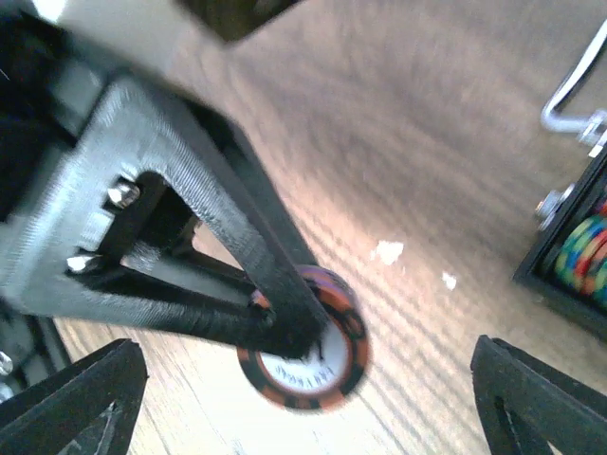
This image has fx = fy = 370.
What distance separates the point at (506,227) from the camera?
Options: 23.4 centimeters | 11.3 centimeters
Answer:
23.4 centimeters
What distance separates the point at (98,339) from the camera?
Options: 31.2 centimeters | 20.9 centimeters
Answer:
31.2 centimeters
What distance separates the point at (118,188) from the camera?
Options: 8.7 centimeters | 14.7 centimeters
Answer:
8.7 centimeters
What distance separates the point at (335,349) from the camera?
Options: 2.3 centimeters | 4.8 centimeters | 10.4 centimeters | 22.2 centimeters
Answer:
10.4 centimeters
